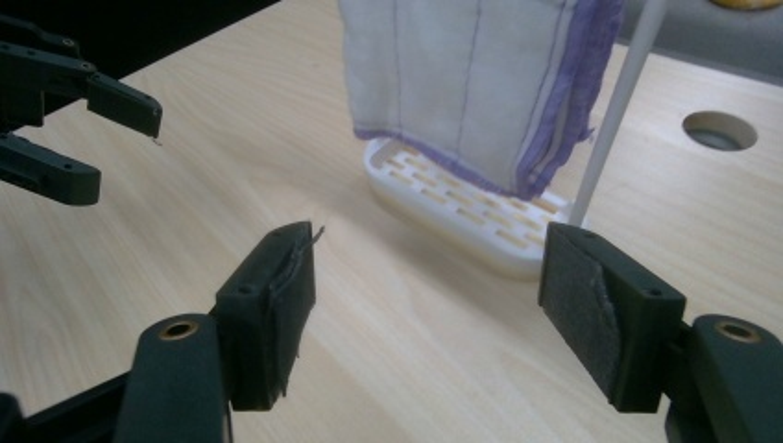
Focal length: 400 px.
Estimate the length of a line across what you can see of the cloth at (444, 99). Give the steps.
Physical span ≈ 12.5 cm
Edge pixels: (349, 99), (593, 99)
Span in pixels = 593 - 349 = 244 px
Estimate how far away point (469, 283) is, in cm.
25.5
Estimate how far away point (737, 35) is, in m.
1.420
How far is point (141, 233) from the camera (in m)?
0.316
